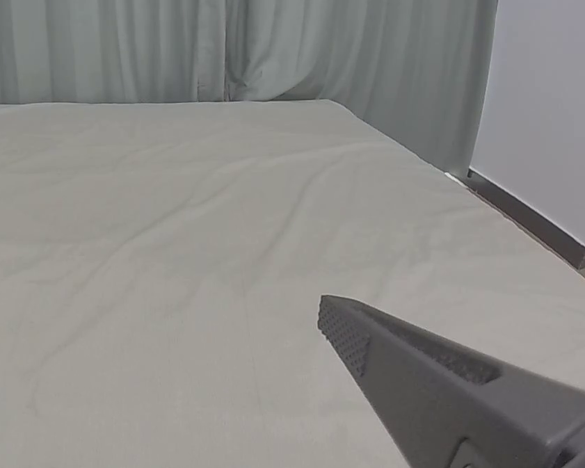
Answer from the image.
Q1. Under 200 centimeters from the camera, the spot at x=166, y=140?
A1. Yes

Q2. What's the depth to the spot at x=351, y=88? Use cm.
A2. 153

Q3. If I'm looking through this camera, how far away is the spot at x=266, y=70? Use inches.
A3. 53

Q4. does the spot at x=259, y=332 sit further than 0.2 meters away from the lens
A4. Yes

